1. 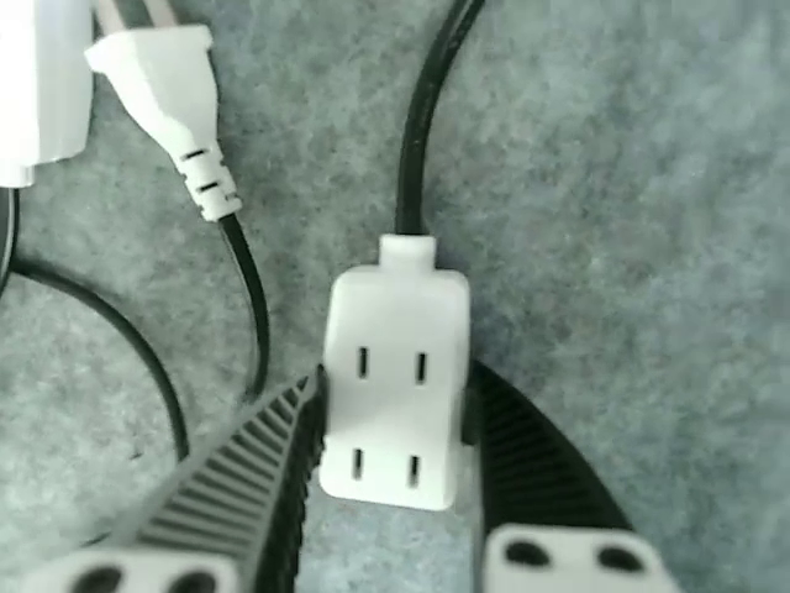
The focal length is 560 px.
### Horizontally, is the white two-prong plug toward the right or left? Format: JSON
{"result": "left"}

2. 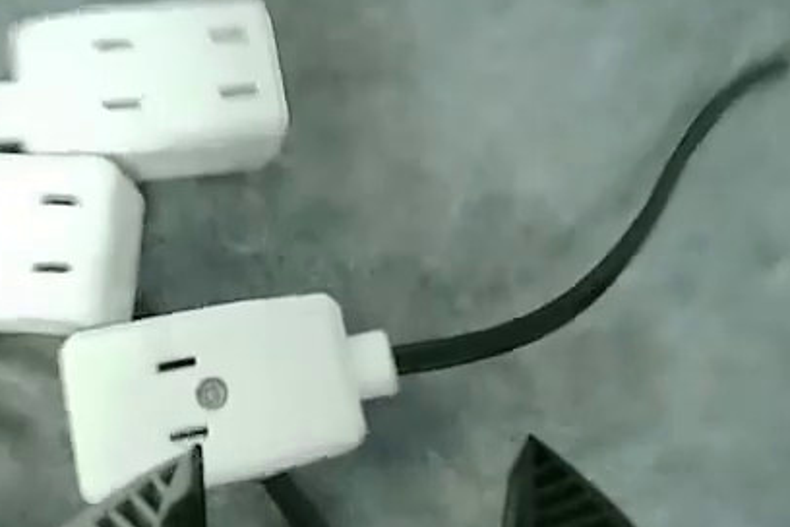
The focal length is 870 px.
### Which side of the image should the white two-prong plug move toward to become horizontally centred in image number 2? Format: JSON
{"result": "right"}

